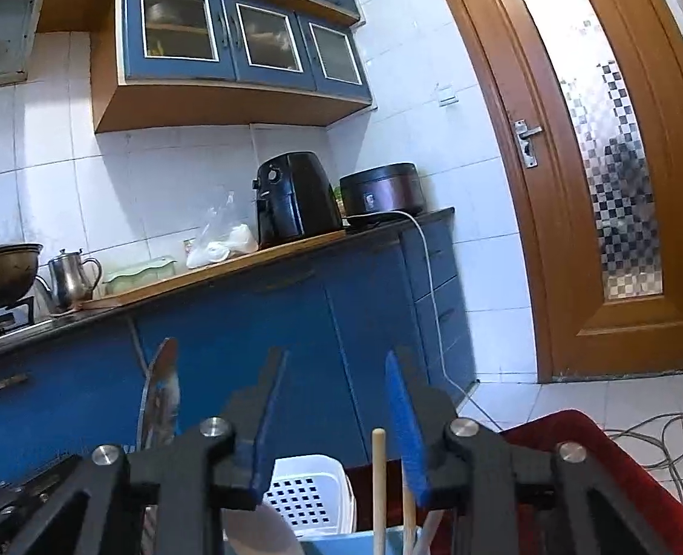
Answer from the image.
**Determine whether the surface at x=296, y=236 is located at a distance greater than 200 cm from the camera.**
no

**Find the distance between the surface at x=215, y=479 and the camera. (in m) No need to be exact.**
roughly 0.07 m

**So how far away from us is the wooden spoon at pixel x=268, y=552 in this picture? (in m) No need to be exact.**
roughly 0.12 m

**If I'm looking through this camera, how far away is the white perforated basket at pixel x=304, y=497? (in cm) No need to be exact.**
roughly 28 cm

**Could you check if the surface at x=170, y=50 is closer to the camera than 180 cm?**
yes

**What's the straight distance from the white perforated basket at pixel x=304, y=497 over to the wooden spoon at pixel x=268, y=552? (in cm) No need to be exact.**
roughly 18 cm

